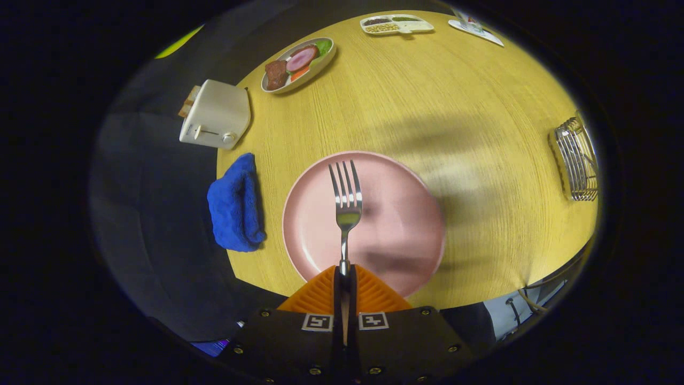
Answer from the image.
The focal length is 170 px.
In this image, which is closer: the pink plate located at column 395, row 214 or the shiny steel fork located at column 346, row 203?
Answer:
The shiny steel fork is nearer the lens.
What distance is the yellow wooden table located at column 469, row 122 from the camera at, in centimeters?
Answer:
Around 14.4 cm.
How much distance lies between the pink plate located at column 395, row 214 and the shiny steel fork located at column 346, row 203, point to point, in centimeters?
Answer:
Approximately 6.0 cm.
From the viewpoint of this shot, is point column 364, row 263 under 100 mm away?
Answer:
No.
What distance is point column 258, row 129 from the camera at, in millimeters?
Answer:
Point column 258, row 129 sits about 313 mm away.
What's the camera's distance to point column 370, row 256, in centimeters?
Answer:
Around 19.5 cm.
